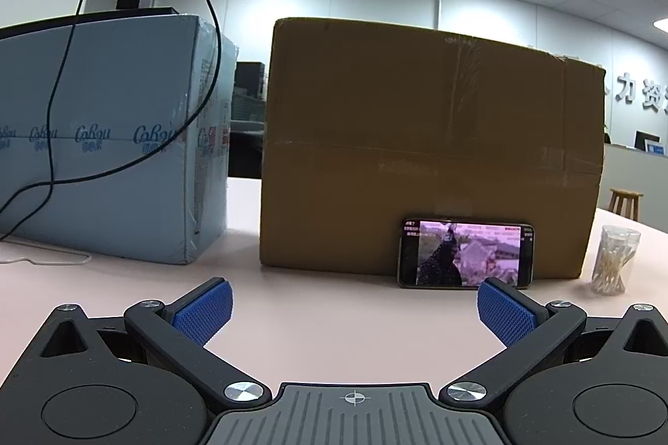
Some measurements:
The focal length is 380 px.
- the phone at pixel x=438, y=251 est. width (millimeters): 76
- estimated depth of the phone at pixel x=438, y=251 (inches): 16.2
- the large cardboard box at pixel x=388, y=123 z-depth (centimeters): 40.7
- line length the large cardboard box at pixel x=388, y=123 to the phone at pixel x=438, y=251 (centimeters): 15.2
